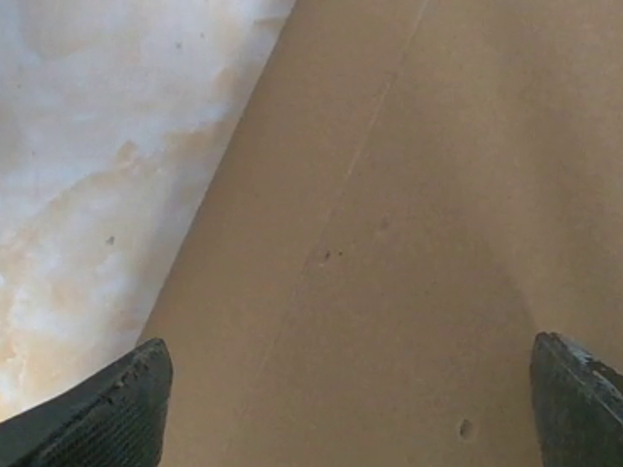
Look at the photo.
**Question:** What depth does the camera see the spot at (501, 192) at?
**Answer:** 159 millimetres

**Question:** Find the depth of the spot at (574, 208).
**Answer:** 147 millimetres

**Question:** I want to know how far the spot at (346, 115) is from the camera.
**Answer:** 198 millimetres

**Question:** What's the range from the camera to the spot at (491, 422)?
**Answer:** 144 millimetres

